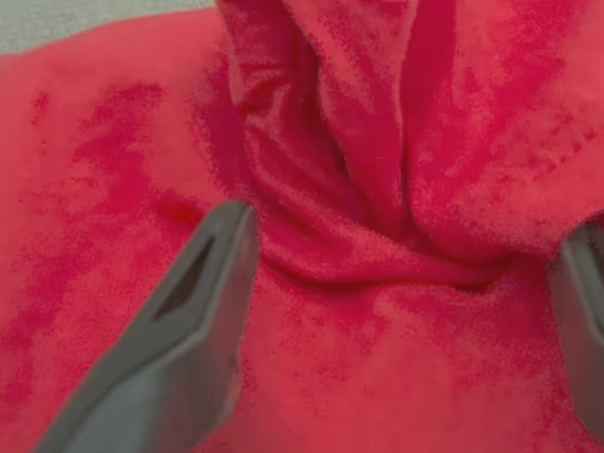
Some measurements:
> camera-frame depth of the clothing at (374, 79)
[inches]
Close to 4.4 in.
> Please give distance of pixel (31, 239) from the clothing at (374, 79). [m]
I'd say 0.063 m.
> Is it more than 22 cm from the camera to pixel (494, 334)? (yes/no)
no
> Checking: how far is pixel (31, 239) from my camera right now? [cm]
That's 12.6 cm.
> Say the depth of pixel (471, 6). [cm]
Its depth is about 11.6 cm.
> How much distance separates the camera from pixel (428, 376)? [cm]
11.4 cm, roughly.
